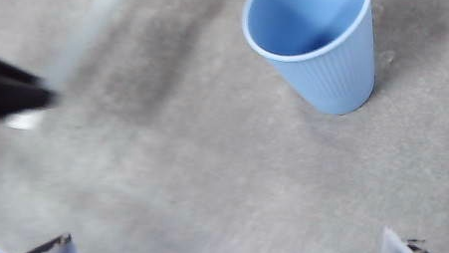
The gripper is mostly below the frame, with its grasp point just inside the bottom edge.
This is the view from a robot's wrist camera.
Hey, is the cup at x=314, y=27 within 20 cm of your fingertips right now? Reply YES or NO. NO
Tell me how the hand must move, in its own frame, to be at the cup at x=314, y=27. right: 6.3 cm, up: 4.2 cm, forward: 24.9 cm
